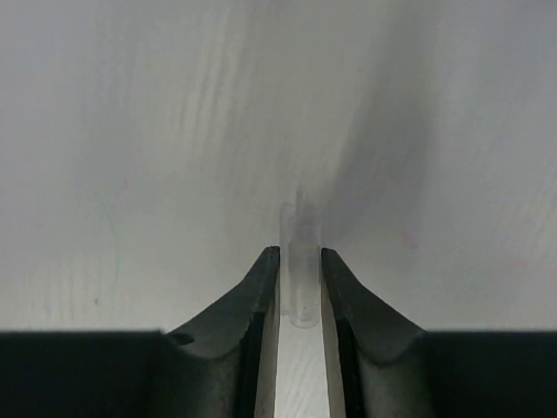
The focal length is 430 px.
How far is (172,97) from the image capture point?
14.5 cm

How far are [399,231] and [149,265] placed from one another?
0.319ft

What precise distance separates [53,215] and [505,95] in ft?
0.546

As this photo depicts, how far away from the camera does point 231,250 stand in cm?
16.4

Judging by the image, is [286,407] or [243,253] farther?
[286,407]

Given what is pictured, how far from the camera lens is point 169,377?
1.51 inches

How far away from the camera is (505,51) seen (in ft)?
0.397

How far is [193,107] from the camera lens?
0.145 meters

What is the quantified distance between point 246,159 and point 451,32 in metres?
0.075

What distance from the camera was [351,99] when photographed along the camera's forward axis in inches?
5.29

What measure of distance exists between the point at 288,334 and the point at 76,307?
0.091m

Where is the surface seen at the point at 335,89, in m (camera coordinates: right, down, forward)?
(0.018, -0.037, 0.134)

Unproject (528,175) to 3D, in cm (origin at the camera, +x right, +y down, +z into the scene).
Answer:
(8.1, -1.1, 13.4)

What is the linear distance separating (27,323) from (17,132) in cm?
8.8

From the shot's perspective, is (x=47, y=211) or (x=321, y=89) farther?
(x=47, y=211)

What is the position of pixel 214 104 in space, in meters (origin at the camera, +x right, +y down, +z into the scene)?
(-0.021, -0.034, 0.143)

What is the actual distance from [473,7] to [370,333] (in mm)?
98

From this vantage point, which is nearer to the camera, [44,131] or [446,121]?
[446,121]

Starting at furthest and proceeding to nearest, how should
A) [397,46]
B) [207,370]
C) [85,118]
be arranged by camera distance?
[85,118] > [397,46] > [207,370]

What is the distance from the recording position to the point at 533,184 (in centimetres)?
13.5

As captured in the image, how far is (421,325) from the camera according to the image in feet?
0.535

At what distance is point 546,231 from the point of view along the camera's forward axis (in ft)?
0.458

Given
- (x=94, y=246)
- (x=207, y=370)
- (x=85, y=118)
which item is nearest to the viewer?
(x=207, y=370)
